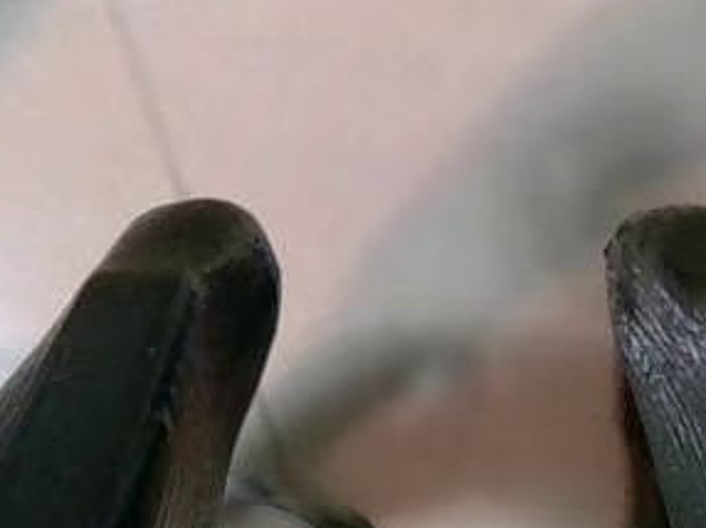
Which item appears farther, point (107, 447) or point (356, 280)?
point (356, 280)

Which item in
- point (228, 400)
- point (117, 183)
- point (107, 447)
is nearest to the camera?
point (107, 447)

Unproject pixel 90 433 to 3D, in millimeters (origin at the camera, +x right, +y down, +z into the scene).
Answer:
(-17, 11, 66)

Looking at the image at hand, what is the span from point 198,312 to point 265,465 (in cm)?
60.9

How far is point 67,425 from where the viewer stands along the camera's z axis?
2.62 inches

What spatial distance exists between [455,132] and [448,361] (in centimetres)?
15.5

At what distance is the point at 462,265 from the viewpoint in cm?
68.9

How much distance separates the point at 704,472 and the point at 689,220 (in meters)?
0.024

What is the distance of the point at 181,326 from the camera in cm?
7.4

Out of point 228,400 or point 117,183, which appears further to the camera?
point 117,183

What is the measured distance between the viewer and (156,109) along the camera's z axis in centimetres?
65.0

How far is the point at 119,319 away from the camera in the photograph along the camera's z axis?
0.247ft

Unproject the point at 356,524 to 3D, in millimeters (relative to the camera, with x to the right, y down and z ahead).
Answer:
(2, 165, 666)

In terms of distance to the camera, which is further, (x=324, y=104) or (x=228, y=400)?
(x=324, y=104)

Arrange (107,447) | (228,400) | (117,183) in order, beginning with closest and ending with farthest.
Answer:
1. (107,447)
2. (228,400)
3. (117,183)

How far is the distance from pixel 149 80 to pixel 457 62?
0.687 ft

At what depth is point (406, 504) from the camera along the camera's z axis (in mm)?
683

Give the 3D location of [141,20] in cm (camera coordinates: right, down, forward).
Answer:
(-13.8, -15.9, 64.5)

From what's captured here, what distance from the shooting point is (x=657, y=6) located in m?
0.721

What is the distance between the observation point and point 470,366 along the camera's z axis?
69.0 centimetres

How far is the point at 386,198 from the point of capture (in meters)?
0.679

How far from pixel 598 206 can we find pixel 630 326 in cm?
63.4
